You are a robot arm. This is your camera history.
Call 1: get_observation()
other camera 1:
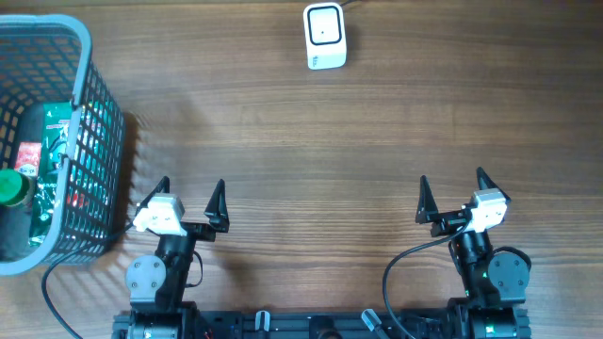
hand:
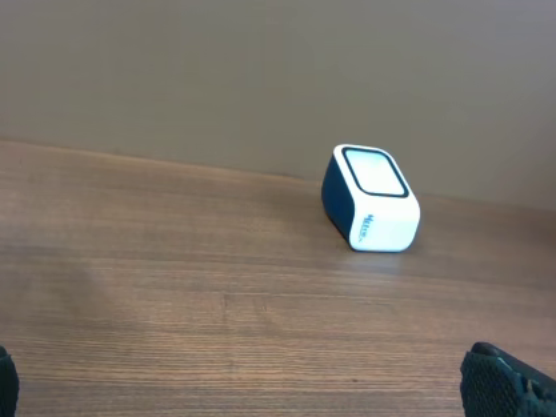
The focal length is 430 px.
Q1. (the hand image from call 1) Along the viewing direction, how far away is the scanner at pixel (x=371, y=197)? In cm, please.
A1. 50.5

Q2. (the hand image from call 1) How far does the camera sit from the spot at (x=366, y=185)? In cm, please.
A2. 51.7

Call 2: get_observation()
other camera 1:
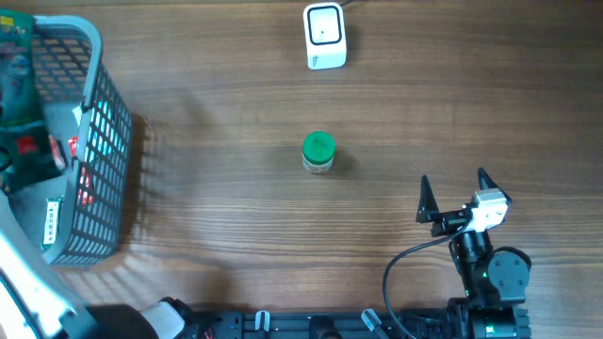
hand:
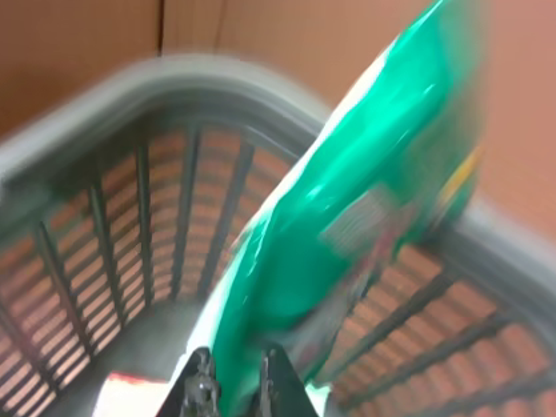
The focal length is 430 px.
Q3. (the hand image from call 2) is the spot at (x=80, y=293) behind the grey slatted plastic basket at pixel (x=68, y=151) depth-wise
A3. yes

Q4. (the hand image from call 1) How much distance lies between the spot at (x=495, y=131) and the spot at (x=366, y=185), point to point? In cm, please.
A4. 31.9

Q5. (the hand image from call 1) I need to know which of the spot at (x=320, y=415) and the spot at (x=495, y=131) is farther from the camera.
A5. spot at (x=495, y=131)

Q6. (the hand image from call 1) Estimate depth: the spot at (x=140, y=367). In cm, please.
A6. 29.9

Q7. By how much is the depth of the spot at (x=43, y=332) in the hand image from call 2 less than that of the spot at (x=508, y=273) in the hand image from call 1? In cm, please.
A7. 30.5

